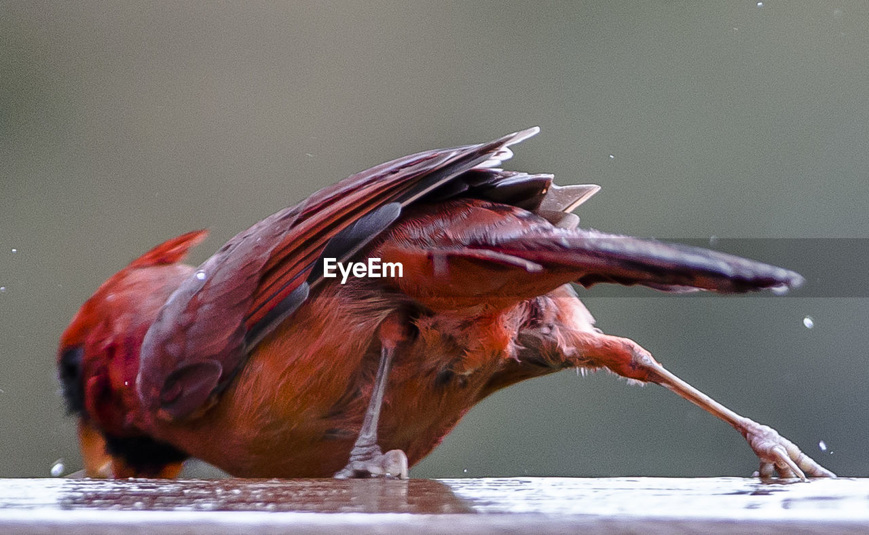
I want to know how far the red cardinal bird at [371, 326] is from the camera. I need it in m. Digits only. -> 0.259
